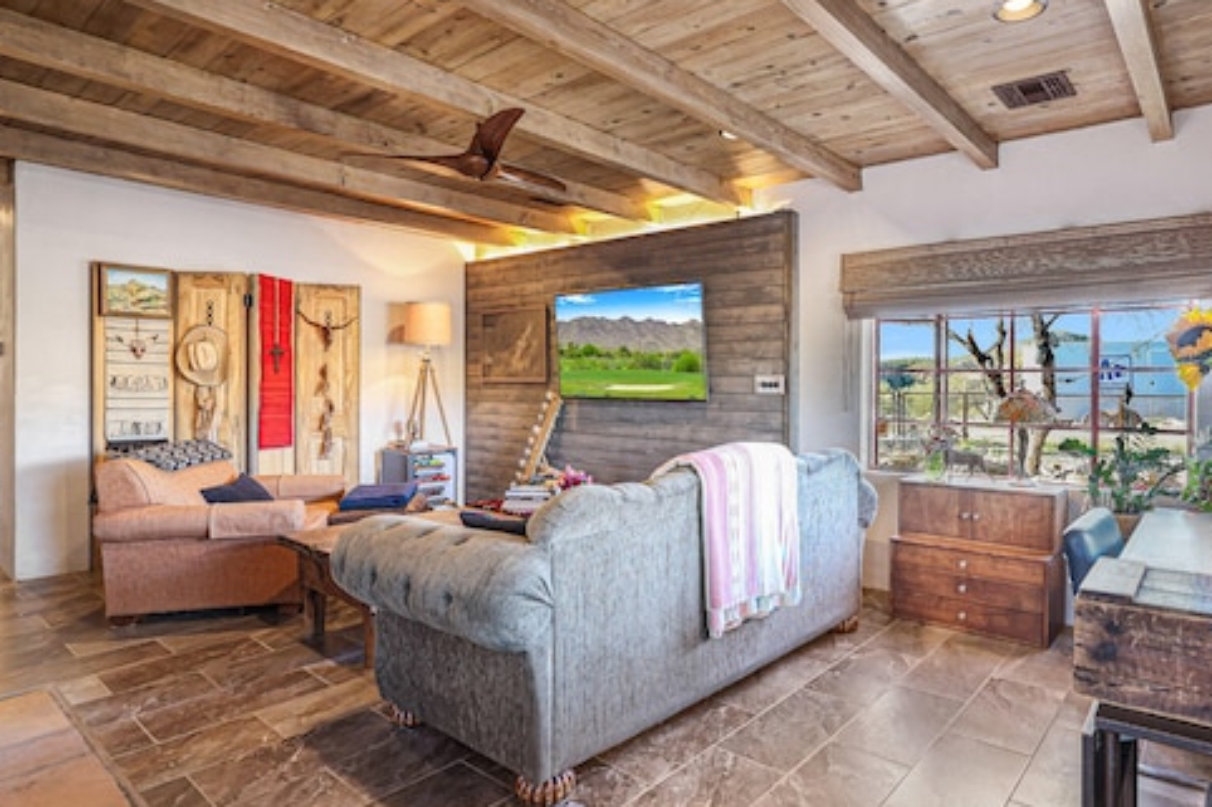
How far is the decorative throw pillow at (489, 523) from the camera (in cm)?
268.7
